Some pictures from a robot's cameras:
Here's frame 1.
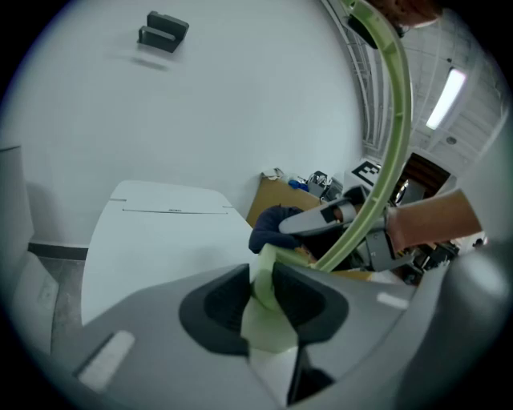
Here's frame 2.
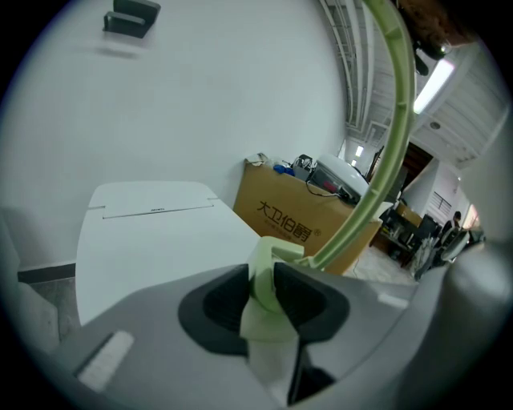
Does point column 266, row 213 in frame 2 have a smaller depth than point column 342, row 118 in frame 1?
Yes
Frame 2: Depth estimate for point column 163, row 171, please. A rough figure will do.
Roughly 43 cm
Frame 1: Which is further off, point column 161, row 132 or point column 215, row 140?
Point column 215, row 140
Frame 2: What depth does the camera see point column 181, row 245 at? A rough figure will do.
Roughly 21 cm
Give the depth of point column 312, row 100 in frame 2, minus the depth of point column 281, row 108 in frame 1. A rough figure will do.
32 cm
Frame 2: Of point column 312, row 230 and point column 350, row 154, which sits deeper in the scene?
Point column 350, row 154
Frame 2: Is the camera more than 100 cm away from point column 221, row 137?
No
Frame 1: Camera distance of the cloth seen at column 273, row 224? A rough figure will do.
Roughly 17 cm
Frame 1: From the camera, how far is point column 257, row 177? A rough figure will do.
Roughly 79 cm
